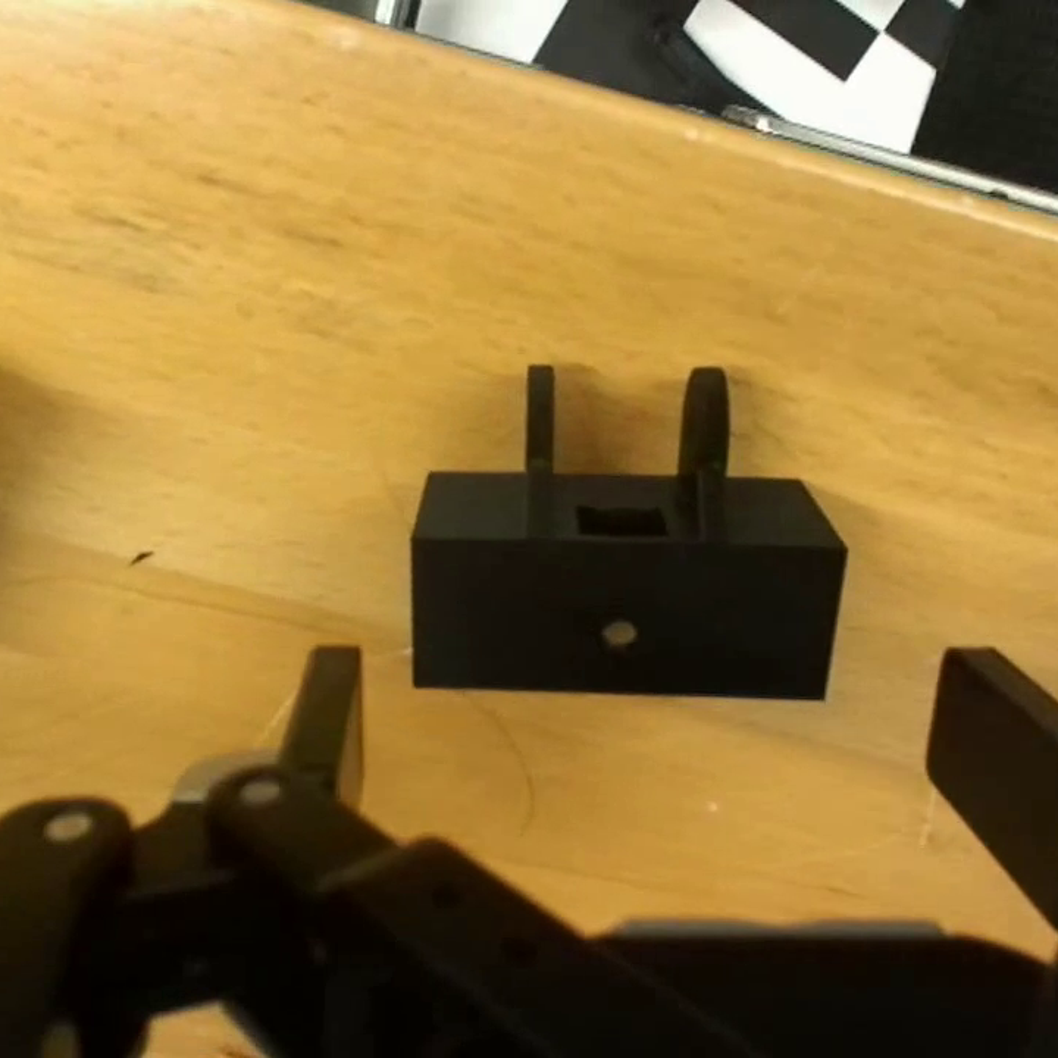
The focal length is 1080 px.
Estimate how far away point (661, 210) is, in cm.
20.0
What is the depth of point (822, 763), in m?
0.244
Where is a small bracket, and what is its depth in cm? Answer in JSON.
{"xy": [603, 582], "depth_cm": 19.3}
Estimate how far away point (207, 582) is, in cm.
23.6
